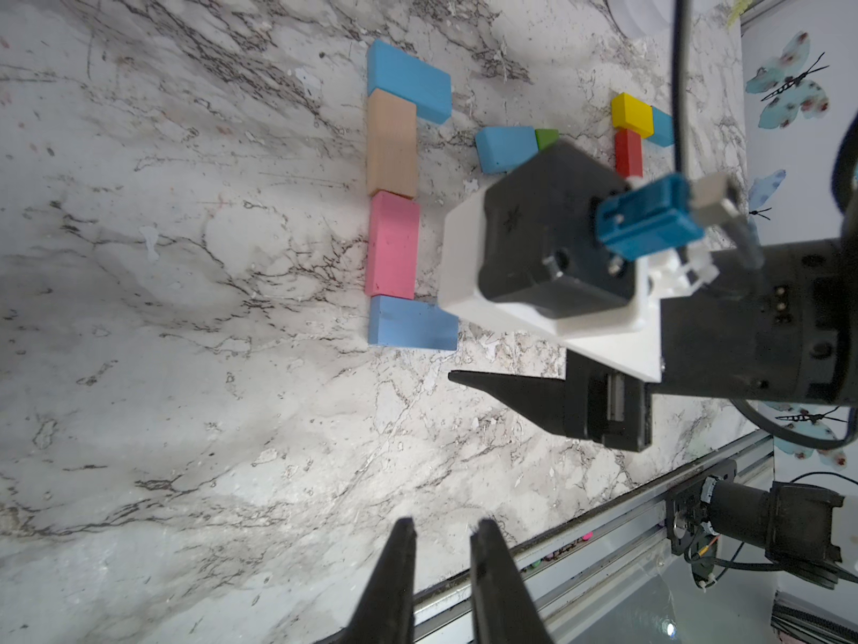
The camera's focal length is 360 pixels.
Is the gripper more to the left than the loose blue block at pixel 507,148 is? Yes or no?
yes

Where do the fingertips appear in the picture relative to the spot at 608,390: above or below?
below

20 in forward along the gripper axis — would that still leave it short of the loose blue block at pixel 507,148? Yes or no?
no

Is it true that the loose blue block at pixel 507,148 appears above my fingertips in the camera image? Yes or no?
yes

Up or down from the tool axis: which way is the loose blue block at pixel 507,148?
up

